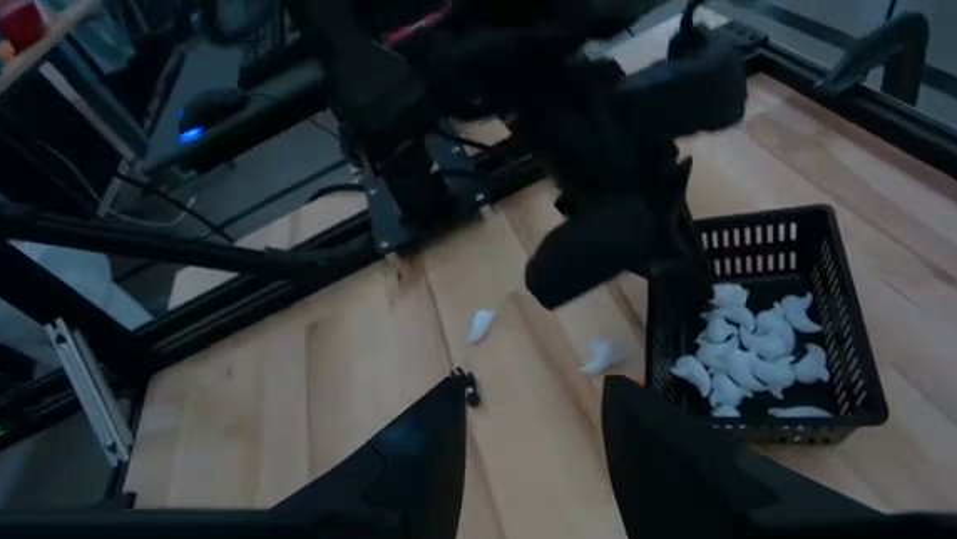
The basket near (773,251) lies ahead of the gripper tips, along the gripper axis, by 11 inches.
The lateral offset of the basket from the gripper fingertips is 7 inches to the right.
